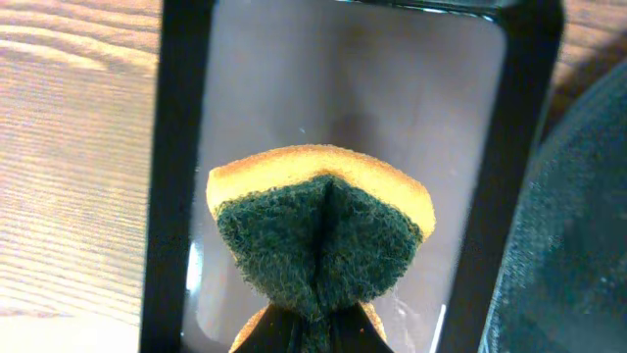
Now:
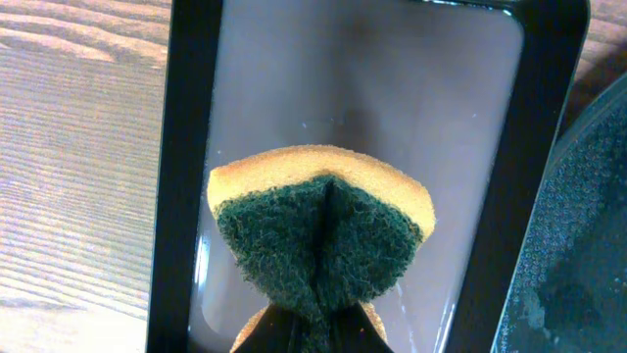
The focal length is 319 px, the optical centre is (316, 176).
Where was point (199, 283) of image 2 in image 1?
[192, 289]
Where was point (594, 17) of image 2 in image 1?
[573, 22]
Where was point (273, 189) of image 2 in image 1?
moved
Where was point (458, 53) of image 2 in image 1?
[444, 59]
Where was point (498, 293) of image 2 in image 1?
[486, 295]
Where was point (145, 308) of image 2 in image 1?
[139, 315]
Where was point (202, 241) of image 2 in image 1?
[194, 246]
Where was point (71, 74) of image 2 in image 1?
[64, 83]
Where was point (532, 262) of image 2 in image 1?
[520, 263]
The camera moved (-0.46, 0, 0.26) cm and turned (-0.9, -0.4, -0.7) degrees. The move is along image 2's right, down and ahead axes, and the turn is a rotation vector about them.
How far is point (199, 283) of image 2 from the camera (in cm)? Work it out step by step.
Match in image 1: (192, 289)
Lens distortion: small
With the camera's turn undone = (192, 289) rotated by (0.9, 0.4, 0.7) degrees = (194, 282)
Parallax in x = 194 − 199 = -5 px, too small to triangulate
Depth by eye ≈ 21.6 cm
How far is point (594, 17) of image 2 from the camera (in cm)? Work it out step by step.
Match in image 1: (573, 22)
Lens distortion: small
With the camera's turn undone = (573, 22) rotated by (0.9, 0.4, 0.7) degrees = (581, 18)
Parallax in x = 581 − 594 = -13 px
Pixels from centre = 581 − 316 = 265 px
Depth = (focal length × move right − pixels from centre × move ahead) / parallax = (319 × (-0.46) − 265 × 0.26) / (-13) = (-146.74 − 68.9) / (-13) = -215.64 / (-13) = 16.6 cm
